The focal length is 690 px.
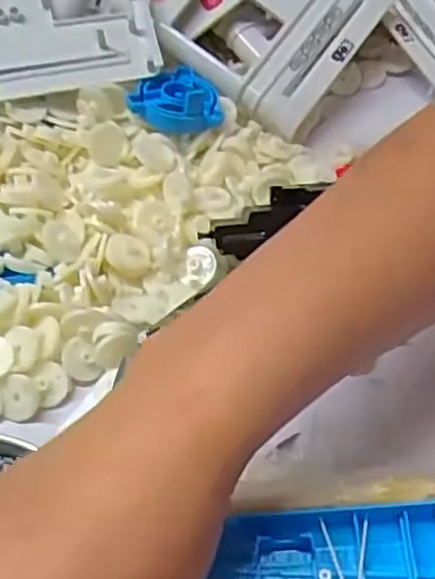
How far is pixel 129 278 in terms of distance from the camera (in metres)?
0.389

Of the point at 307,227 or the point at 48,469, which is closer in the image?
the point at 48,469

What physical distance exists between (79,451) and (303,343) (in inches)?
3.02

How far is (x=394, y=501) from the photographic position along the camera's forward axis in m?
0.257

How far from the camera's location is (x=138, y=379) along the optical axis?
223 millimetres

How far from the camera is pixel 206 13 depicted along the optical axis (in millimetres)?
477

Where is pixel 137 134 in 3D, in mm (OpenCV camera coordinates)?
(-47, -92, 436)

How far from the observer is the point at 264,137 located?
17.58 inches

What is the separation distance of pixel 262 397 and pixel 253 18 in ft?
1.114

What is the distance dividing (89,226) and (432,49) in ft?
0.847

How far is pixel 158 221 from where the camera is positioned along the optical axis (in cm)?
39.8

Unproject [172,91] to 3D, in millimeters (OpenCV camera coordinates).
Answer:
(-26, -118, 437)

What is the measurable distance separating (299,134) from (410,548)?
11.19 inches

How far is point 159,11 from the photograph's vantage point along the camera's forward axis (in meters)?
0.462

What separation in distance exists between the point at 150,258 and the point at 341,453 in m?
0.153

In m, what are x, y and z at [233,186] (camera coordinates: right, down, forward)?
(0.010, -0.059, 0.411)

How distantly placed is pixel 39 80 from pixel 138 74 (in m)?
0.059

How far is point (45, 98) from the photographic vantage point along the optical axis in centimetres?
43.8

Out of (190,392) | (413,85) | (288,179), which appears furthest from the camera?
(413,85)

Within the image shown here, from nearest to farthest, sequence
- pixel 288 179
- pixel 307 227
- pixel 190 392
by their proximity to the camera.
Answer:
pixel 190 392, pixel 307 227, pixel 288 179

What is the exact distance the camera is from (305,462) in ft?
1.025

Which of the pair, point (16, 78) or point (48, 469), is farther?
point (16, 78)

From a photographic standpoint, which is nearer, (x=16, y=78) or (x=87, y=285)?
(x=87, y=285)
